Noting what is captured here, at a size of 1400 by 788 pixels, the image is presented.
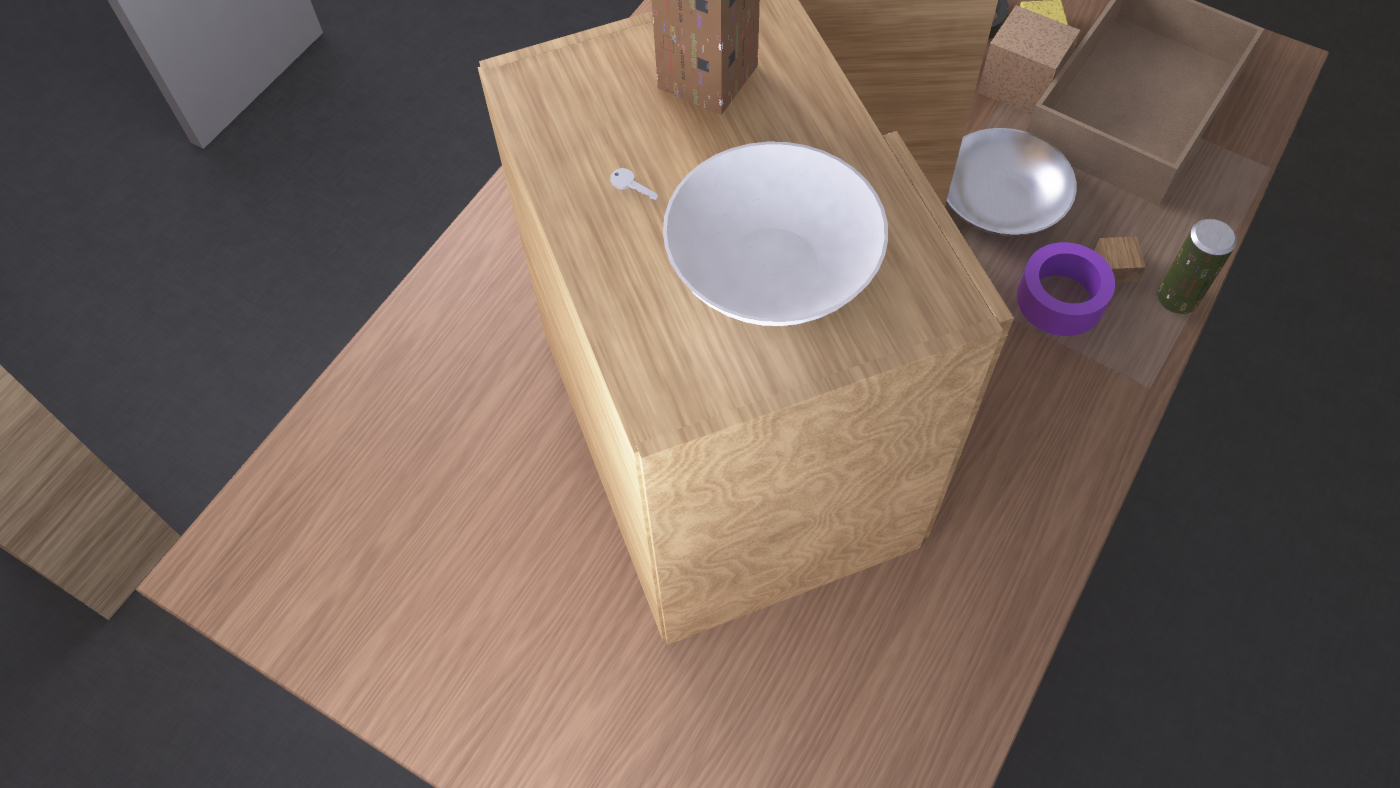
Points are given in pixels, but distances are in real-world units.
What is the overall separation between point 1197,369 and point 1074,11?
3.065 feet

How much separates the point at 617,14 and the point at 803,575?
79.90 inches

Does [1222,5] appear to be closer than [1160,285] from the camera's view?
No

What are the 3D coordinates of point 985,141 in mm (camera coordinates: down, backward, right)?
(-343, -1594, 388)

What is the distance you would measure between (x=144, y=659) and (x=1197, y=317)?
185.2cm

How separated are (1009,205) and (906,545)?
20.79 inches

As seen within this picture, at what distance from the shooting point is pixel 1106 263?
4.817 ft

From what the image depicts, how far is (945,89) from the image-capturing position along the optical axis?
50.41 inches

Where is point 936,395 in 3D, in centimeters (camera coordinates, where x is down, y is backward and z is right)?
(0.1, -99.6, 20.1)

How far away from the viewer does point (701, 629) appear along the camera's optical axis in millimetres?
1287

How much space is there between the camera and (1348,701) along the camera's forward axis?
2.05 metres

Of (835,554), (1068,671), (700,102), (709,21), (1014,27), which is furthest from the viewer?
(1068,671)

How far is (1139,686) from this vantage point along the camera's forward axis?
2070mm

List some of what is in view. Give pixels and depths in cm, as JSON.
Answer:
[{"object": "bowl", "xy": [1011, 182], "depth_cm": 159.0}]

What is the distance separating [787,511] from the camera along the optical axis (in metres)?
1.09

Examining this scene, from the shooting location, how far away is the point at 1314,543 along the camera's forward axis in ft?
7.20

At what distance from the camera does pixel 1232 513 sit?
222.7 centimetres

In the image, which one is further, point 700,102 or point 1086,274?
point 1086,274
